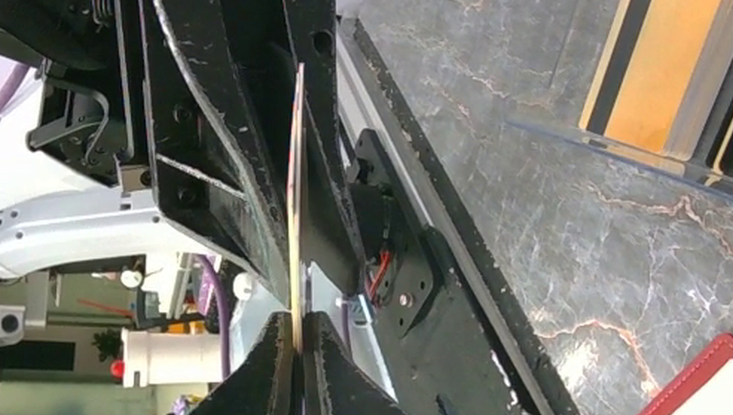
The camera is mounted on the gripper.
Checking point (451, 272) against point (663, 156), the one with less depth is point (663, 156).
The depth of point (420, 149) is 519 mm.
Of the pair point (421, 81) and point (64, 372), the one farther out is point (64, 372).
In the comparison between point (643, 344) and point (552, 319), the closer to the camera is point (643, 344).
